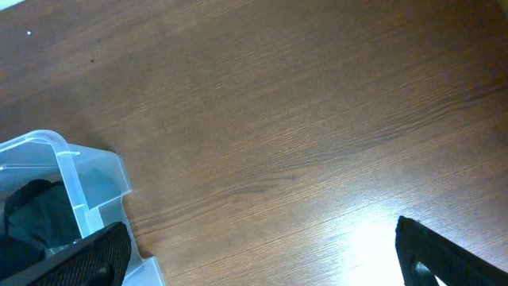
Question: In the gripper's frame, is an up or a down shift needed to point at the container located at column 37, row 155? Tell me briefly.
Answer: It's down in the gripper's frame.

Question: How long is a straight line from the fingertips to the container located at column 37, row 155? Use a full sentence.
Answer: Measured at the fingertips, my distance to the container is 33.8 centimetres.

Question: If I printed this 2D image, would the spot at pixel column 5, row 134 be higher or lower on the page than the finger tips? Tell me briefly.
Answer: In the 2D image, the spot at pixel column 5, row 134 appears higher than the finger tips.

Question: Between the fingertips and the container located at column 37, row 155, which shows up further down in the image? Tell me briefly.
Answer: In the image, the fingertips appear further down.

